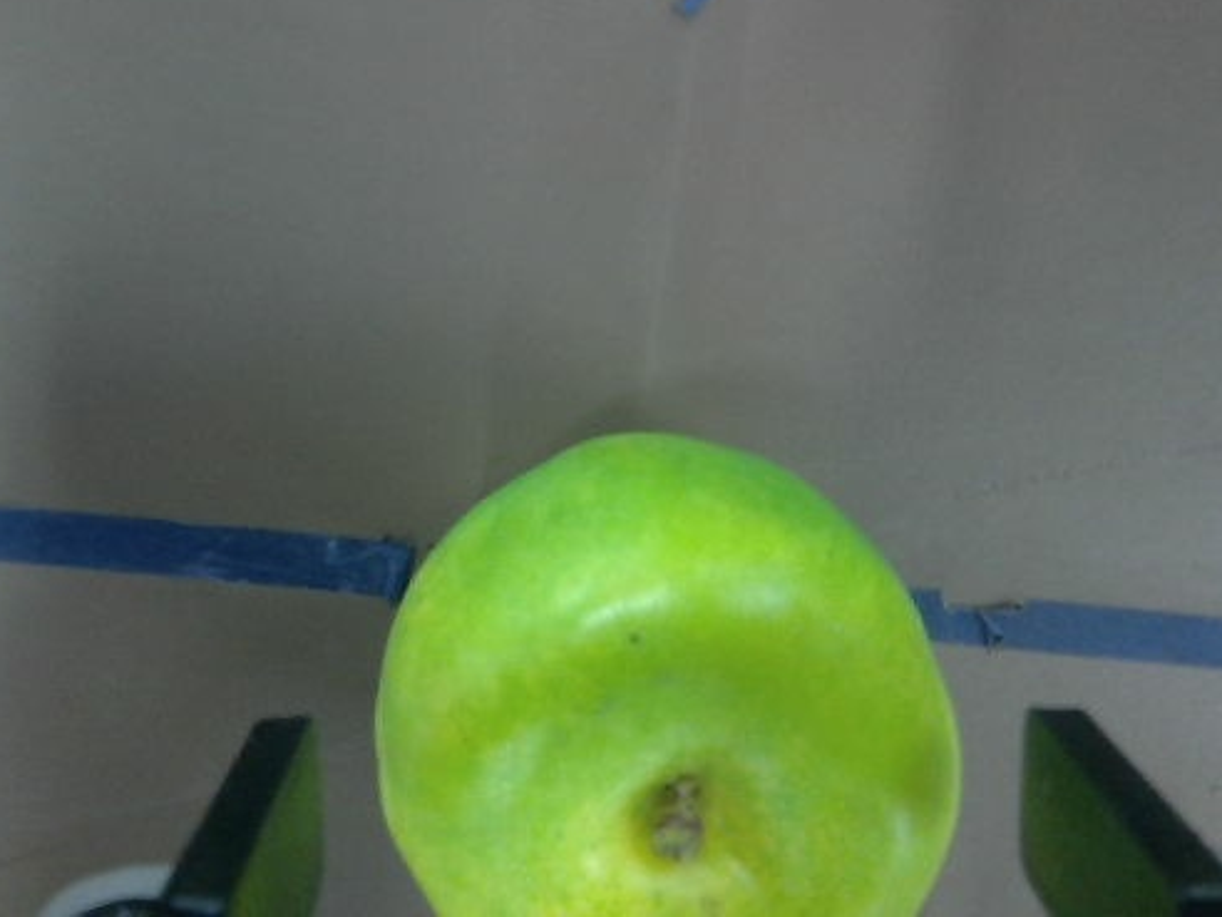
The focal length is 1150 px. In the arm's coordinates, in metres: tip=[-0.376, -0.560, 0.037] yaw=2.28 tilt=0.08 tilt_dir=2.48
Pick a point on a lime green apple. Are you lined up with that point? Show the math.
Lime green apple: at (661, 694)
Where the gripper would land: (662, 738)
Gap right in the image ≈ -0.003 m
Gap up in the image ≈ 0.013 m
Image right, in the arm's axes = (cos(yaw), sin(yaw)) = (cos(2.28), sin(2.28)) = (-0.651, 0.759)
Image up, in the arm's axes = (-sin(yaw), cos(yaw)) = (-0.759, -0.651)
Move = gap right × image right + gap up × image up = -0.003 × (-0.651, 0.759) + 0.013 × (-0.759, -0.651) = (-0.008, -0.011) m
Target = tip + move = (-0.376, -0.560) + (-0.008, -0.011) = (-0.384, -0.571) m
Length of the move = √((-0.008)² + (-0.011)²) = 0.014 m
Lined up (within 0.02 m)? 0.014 < 0.02, so yes
